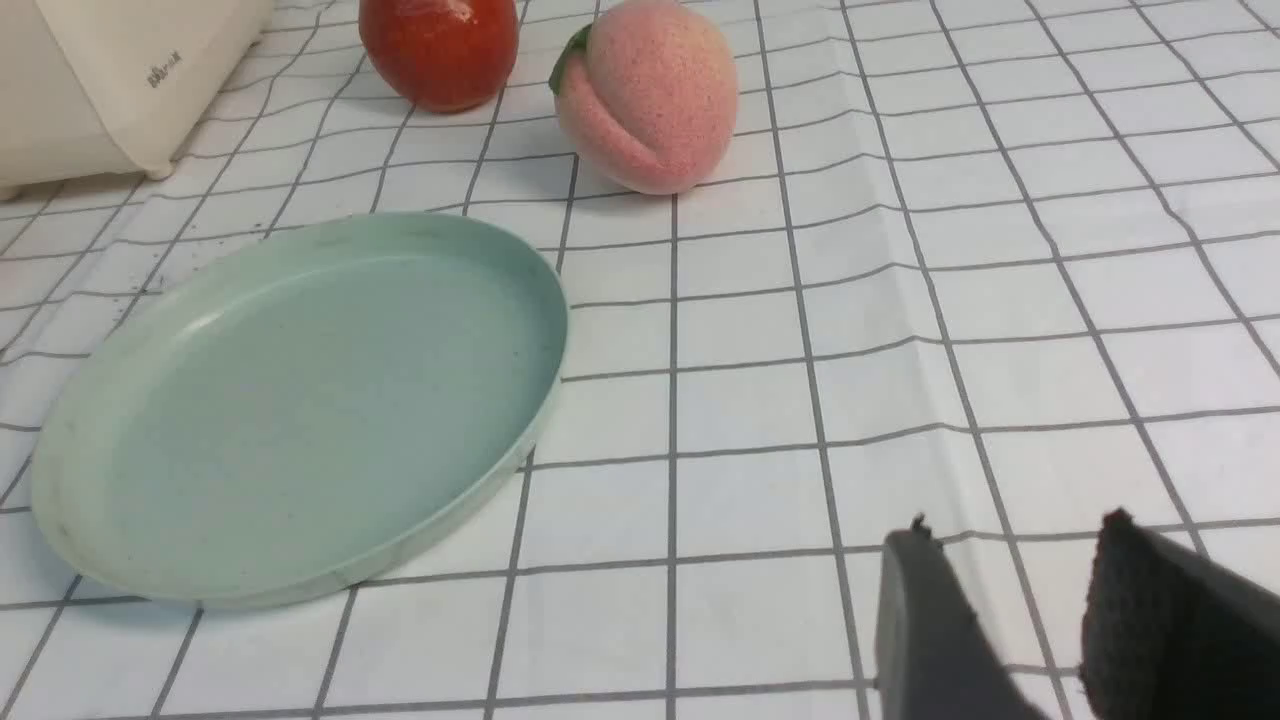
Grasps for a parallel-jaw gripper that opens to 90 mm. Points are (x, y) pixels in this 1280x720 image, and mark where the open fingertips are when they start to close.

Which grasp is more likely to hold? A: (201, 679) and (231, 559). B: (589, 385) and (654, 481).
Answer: A

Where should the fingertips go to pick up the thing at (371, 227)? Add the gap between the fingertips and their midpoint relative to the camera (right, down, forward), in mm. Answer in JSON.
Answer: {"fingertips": [[72, 603], [140, 543]], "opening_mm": 24, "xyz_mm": [-171, 61, 281]}

